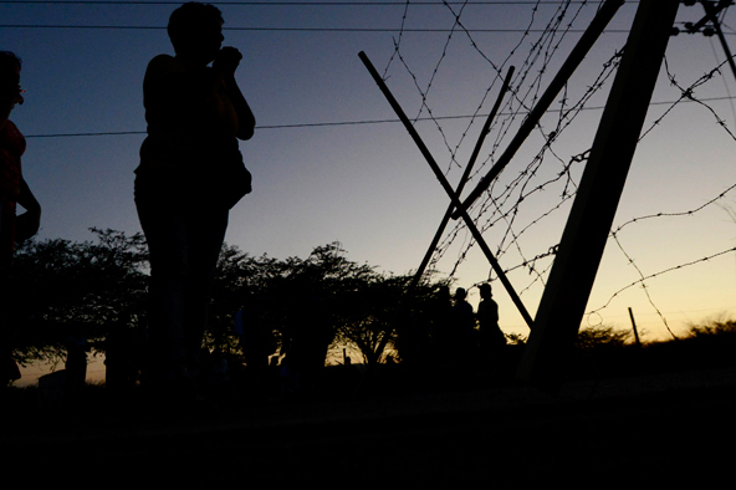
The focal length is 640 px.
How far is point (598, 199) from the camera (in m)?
1.73
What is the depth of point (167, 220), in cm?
273.5
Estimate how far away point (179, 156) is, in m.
2.79
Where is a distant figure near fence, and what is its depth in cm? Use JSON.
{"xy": [188, 185], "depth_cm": 279.0}
